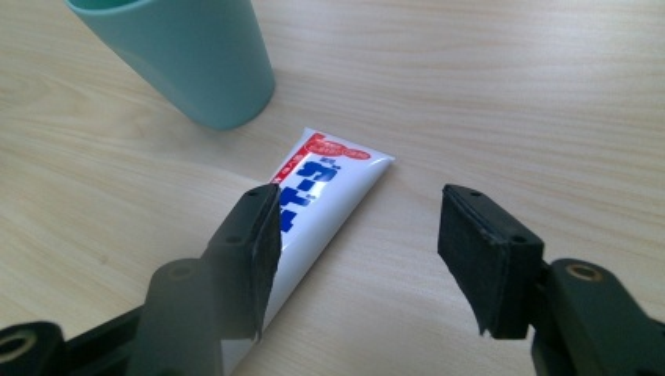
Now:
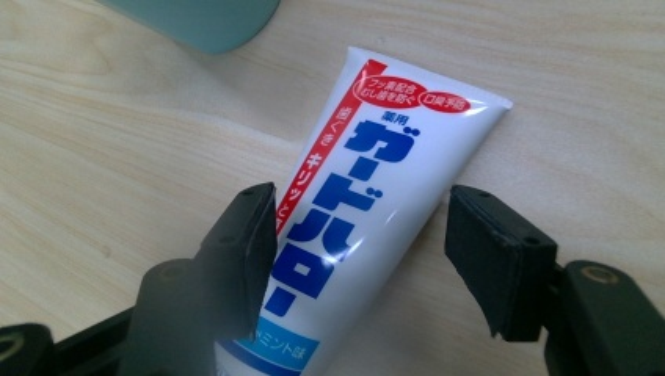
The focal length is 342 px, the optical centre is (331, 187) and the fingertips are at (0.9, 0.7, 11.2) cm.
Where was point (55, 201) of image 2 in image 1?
[69, 223]
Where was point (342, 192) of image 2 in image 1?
[291, 196]
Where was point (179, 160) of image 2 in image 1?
[181, 194]
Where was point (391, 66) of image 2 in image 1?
[328, 136]
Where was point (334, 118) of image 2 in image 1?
[292, 159]
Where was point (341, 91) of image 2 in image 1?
[297, 147]
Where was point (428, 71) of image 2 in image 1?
[349, 141]
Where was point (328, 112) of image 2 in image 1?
[288, 157]
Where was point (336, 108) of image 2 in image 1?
[293, 155]
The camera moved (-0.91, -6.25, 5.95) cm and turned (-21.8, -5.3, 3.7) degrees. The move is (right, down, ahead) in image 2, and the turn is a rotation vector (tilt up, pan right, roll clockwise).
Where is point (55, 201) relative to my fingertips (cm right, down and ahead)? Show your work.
In image 1: (69, 223)
Lens distortion: small
Corrected for the turn = (69, 223) rotated by (21.8, 5.3, -3.7) degrees = (109, 108)
Disparity in y = 108 − 201 = -93 px
Pixels from centre = 108 − 187 = -79 px
Depth = (focal length × move down − pixels from centre × move ahead) / disparity = (342 × (-6.25) − (-79) × 5.95) / (-93) = (-2137.5 − (-470.05)) / (-93) = -1667.45 / (-93) = 17.9 cm
Right of the camera ≈ -14.6 cm
Down from the camera ≈ 0.7 cm
Offset = (right, down, depth) − fingertips = (-14.6, 0.7, 17.9) − (0.9, 0.7, 11.2) = (-15.5, 0.0, 6.7) cm
If I closed now, would that point be between the fingertips? no
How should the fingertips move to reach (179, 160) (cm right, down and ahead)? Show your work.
In image 1: (181, 194)
Lens distortion: small
Corrected for the turn = (181, 194) rotated by (21.8, 5.3, -3.7) degrees = (206, 70)
Disparity in y = 70 − 160 = -90 px
Pixels from centre = 70 − 187 = -117 px
Depth = (focal length × move down − pixels from centre × move ahead) / disparity = (342 × (-6.25) − (-117) × 5.95) / (-90) = (-2137.5 − (-696.15)) / (-90) = -1441.35 / (-90) = 16.0 cm
Right of the camera = (x − centre x) × depth / focal length = (179 − 331) × 16.0 / 342 = -7.1 cm
Down from the camera = (y − centre y) × depth / focal length = (160 − 187) × 16.0 / 342 = -1.3 cm
Offset = (right, down, depth) − fingertips = (-7.1, -1.3, 16.0) − (0.9, 0.7, 11.2) = (-8.0, -2.0, 4.8) cm
If I closed now, would that point be between the fingertips? no
